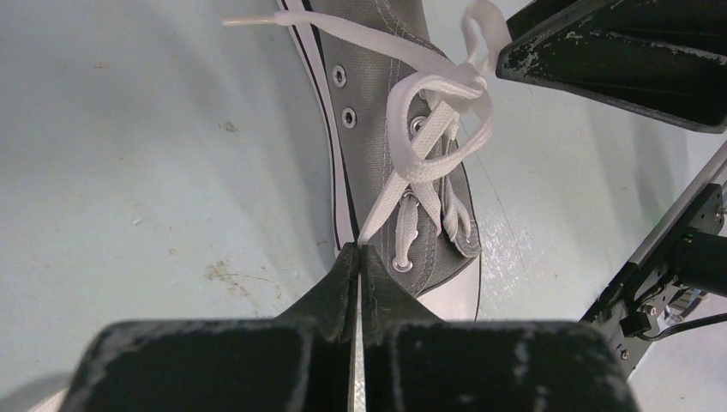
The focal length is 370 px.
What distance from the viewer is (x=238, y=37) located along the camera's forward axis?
6.65 inches

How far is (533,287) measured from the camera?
311mm

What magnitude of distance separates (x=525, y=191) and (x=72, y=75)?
0.920ft

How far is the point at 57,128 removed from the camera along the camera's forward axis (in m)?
0.14

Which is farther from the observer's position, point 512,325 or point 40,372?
point 40,372

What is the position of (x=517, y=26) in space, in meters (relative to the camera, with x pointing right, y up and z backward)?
(0.064, 0.077, -0.155)

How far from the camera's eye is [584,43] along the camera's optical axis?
0.13 metres

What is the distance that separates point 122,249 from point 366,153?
116mm

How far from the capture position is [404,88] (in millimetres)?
144

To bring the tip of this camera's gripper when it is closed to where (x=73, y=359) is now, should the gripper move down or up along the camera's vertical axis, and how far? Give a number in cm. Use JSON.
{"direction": "down", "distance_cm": 4.9}

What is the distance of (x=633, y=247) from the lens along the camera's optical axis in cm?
38.5

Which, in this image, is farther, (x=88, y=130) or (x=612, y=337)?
(x=612, y=337)

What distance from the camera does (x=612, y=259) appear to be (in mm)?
367

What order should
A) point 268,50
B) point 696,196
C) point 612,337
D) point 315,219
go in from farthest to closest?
point 696,196 → point 612,337 → point 315,219 → point 268,50

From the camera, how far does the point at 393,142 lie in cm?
15.0

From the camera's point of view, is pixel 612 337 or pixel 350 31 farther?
pixel 612 337

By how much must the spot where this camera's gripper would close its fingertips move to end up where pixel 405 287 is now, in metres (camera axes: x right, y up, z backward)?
(0.022, -0.022, -0.033)

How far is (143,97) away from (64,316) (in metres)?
0.10

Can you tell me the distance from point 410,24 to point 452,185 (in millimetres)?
77

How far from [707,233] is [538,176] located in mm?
269

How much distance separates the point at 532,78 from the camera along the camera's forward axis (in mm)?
146

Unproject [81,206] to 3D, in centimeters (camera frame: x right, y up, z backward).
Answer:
(-11.8, 0.0, -15.1)

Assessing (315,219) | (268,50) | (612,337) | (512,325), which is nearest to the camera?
(512,325)

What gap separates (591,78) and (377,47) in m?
0.08

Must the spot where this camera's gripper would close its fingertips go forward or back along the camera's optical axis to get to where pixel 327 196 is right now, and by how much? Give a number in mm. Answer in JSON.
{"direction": "forward", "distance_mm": 56}

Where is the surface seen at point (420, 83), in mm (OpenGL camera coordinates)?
(21, 47, -142)

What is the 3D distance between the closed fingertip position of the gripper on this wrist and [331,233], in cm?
6.3
